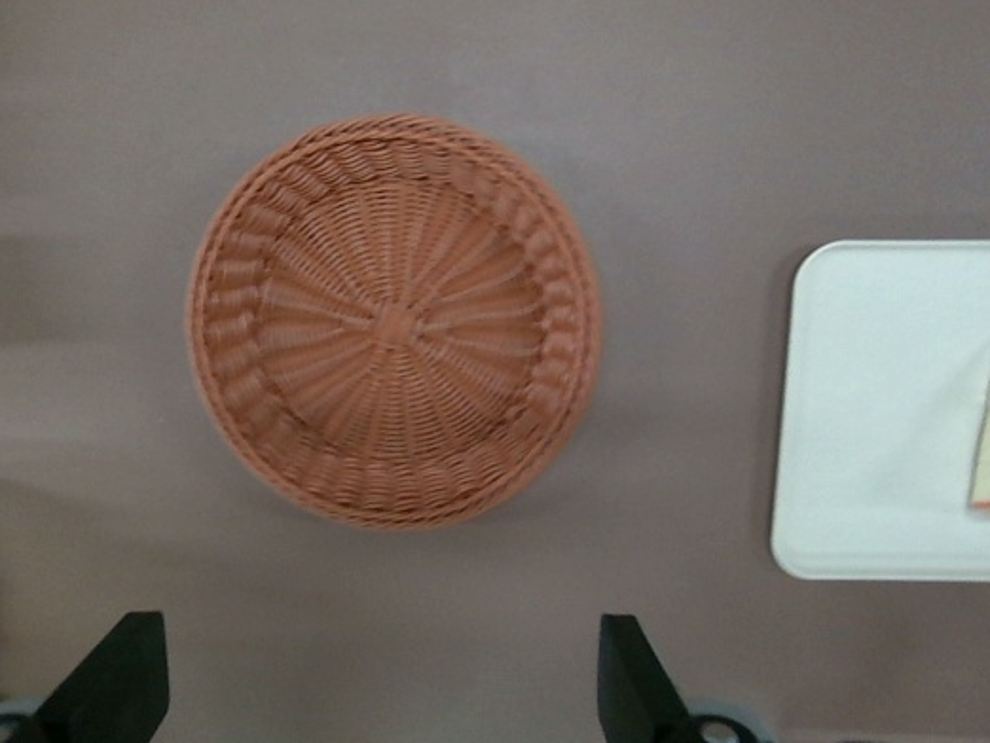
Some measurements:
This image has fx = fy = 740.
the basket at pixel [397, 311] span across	292 mm
